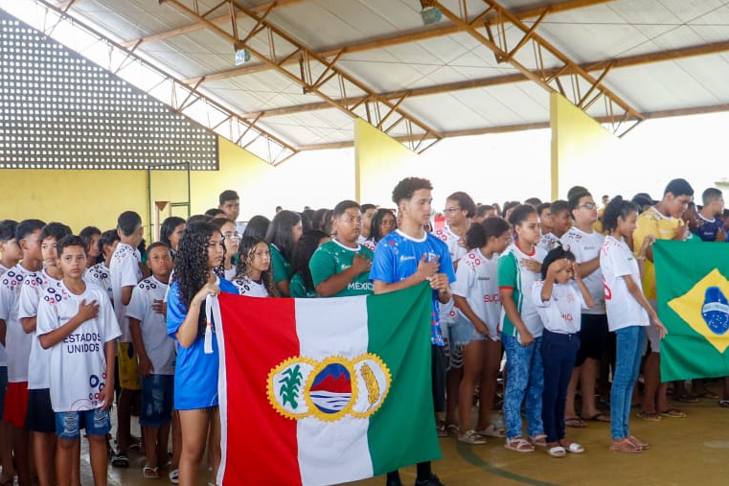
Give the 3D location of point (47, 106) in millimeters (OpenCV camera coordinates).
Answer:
(-7326, -3127, 22924)

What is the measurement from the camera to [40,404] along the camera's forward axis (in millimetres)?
4962

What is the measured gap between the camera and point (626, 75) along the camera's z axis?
18.7 m

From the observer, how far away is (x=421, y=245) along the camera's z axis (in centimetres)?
551

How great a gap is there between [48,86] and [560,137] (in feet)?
38.4

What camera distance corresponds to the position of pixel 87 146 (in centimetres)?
2347

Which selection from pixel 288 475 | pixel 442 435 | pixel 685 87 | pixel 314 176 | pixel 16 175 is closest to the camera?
pixel 288 475

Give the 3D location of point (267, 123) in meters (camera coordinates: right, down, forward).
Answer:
(-2.51, -3.06, 25.84)

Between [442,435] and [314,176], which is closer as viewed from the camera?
[442,435]

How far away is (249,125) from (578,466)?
814 inches

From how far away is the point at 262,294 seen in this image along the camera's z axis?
503 cm

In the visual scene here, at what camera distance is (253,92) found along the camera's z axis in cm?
2405

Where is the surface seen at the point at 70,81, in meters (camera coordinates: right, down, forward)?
(-6.84, -3.74, 23.14)

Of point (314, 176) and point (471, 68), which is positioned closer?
point (471, 68)

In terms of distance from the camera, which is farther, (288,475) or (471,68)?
(471,68)

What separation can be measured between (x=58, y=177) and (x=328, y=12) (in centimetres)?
783

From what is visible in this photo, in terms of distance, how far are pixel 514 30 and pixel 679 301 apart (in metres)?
11.7

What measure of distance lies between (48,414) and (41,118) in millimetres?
19135

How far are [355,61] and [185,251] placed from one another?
17.2 meters

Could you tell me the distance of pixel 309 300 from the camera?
4.92 metres

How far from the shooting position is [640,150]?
800 inches

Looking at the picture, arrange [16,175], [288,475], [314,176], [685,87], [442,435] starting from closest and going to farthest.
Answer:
[288,475]
[442,435]
[685,87]
[16,175]
[314,176]

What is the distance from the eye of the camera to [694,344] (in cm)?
762
